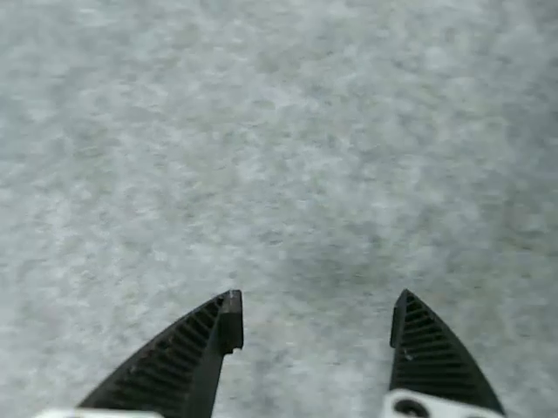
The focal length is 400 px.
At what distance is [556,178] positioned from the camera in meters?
0.143
